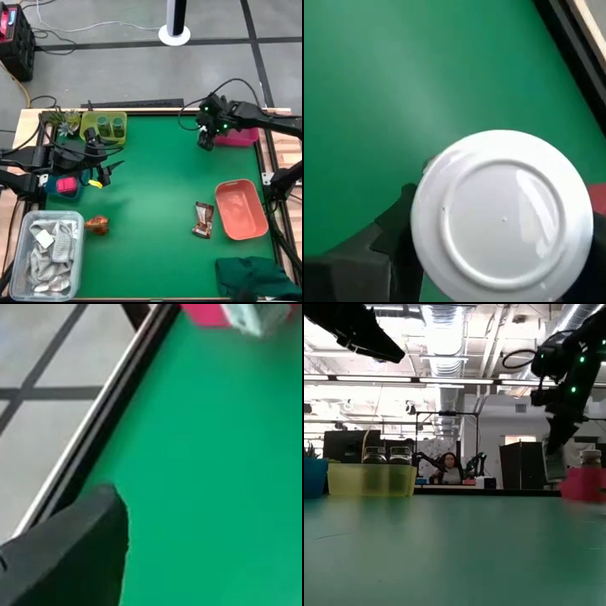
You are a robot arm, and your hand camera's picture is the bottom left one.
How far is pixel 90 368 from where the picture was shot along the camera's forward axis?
2.27 m

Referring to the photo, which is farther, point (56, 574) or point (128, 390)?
point (128, 390)

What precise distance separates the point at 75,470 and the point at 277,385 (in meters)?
0.20

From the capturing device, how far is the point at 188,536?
421mm

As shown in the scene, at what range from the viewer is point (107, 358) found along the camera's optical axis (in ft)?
7.41

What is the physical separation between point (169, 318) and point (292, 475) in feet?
0.92

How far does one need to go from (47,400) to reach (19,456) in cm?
28.4

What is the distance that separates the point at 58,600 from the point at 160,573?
1.127 ft

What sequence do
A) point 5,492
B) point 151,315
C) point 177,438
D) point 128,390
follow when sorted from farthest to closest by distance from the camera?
point 5,492
point 151,315
point 128,390
point 177,438

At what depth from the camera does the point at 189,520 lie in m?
0.43

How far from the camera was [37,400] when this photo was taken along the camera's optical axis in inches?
89.56

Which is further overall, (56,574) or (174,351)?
(174,351)

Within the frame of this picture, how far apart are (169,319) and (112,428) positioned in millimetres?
161

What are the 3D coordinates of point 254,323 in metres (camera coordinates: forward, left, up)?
(0.448, -0.087, 0.111)

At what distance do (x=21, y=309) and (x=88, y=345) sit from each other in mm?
709

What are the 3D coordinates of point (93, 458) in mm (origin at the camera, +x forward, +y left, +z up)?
(518, 51, -2)

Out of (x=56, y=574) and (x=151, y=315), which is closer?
(x=56, y=574)

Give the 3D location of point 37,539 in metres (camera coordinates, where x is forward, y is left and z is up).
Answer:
(0.082, 0.016, -0.012)

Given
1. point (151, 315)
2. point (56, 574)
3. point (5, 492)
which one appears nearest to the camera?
point (56, 574)

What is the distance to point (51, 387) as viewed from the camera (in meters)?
2.30

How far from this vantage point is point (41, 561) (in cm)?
7.5

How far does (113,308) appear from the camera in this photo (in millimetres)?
2526

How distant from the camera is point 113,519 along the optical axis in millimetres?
94
